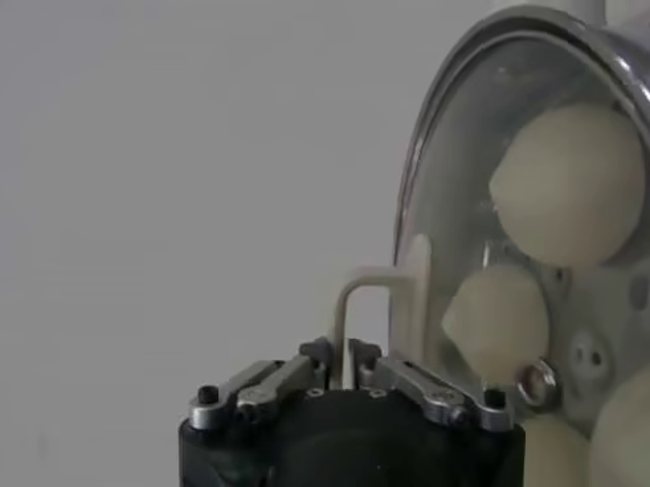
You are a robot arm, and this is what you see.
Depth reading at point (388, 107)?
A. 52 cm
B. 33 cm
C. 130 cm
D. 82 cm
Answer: A. 52 cm
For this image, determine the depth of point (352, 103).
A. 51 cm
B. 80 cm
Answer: A. 51 cm
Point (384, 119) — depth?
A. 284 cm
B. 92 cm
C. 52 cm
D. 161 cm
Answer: C. 52 cm
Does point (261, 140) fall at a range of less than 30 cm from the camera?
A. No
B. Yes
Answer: A. No
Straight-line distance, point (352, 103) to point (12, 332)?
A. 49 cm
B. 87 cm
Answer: A. 49 cm
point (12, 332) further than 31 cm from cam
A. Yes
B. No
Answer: A. Yes
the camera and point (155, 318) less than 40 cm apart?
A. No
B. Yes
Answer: A. No
